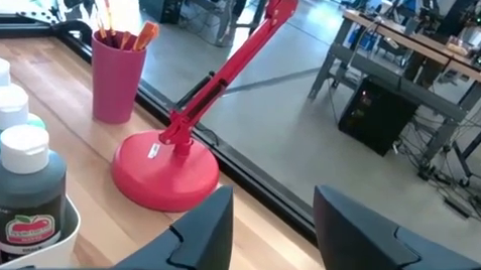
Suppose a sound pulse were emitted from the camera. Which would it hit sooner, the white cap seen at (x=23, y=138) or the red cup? the white cap
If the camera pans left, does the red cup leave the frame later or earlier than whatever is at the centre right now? later
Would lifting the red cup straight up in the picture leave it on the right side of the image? no
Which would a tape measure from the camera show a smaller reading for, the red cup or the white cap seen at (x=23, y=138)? the white cap
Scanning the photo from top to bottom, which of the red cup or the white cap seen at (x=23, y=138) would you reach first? the red cup
